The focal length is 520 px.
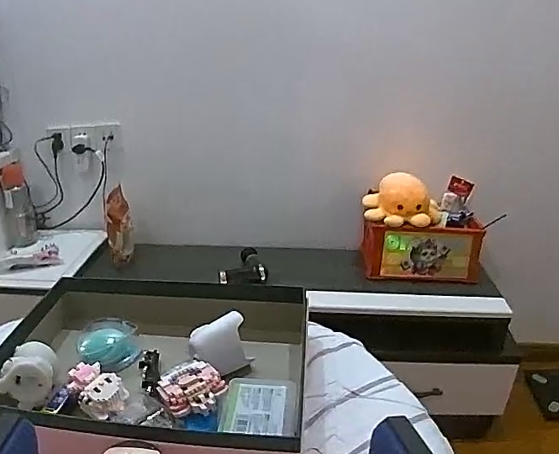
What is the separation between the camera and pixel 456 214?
57.59 inches

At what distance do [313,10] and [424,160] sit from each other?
54.2cm

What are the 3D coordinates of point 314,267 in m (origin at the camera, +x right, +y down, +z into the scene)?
(0.101, 0.115, 1.475)

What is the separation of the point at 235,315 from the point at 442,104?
1.207 m

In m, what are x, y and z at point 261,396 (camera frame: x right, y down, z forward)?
(-0.013, 0.138, 0.408)

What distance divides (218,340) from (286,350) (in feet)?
0.300

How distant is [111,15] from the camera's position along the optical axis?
4.579 ft

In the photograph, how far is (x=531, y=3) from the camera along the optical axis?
52.97 inches

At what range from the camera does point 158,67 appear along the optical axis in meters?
1.449

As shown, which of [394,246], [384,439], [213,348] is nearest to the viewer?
[384,439]

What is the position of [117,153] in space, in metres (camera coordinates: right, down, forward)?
(-0.493, -0.234, 1.536)

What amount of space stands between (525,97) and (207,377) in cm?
143.0

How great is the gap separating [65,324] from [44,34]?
1208 mm

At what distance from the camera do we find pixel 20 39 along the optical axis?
1411 millimetres

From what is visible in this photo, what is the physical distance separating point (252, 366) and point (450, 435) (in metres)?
1.109

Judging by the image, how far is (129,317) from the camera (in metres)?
0.563

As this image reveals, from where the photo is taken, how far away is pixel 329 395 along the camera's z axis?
460mm

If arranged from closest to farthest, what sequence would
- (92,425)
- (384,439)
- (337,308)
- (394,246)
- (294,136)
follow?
(384,439), (92,425), (337,308), (394,246), (294,136)

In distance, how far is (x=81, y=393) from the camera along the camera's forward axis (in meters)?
0.404

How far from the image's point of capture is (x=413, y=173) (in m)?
1.542

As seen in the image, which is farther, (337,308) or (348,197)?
(348,197)

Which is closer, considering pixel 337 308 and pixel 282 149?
pixel 337 308

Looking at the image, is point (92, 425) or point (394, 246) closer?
point (92, 425)
